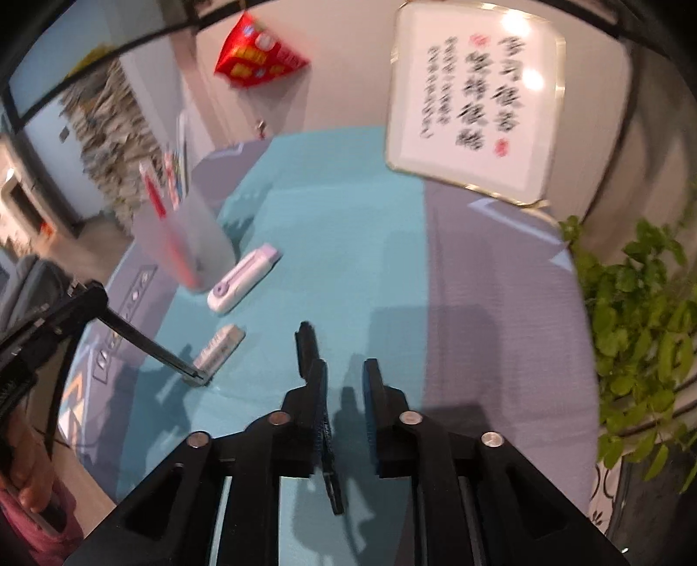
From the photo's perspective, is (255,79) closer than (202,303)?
No

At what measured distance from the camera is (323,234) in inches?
10.09

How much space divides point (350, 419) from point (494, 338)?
0.12 m

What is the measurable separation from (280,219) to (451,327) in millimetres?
207

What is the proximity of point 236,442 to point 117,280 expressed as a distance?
376 mm

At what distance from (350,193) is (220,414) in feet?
0.83

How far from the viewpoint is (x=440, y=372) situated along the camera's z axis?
169 millimetres

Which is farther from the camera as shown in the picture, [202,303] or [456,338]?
[202,303]

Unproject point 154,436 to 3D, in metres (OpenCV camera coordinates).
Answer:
(-0.164, 0.119, 0.164)

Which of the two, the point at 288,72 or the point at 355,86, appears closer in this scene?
the point at 288,72

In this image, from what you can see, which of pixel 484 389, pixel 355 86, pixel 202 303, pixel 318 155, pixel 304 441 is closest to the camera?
pixel 304 441

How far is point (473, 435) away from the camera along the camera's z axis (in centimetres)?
14.2

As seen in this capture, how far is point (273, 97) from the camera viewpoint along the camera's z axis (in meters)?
0.52

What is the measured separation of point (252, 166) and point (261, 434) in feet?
1.34

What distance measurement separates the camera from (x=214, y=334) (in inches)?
8.40

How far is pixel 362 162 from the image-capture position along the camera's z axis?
0.32 meters

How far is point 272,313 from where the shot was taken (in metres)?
0.22

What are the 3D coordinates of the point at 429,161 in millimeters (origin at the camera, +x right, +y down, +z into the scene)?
(95, -156, 270)

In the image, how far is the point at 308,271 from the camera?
234mm

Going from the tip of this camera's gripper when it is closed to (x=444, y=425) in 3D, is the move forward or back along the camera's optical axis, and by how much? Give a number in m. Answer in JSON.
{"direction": "forward", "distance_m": 0.020}

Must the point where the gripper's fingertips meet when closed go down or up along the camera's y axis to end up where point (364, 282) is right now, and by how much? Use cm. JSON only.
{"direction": "up", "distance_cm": 4.8}

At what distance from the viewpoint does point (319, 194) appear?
29.3 cm

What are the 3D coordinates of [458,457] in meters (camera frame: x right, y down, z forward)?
(0.033, 0.047, 0.064)

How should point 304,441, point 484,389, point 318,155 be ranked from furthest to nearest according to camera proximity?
1. point 318,155
2. point 484,389
3. point 304,441

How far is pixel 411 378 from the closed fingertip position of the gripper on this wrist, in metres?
0.06

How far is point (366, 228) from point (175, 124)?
72.9cm

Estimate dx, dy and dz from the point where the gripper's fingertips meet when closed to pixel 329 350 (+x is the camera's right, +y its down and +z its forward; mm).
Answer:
(-13, 2, 62)
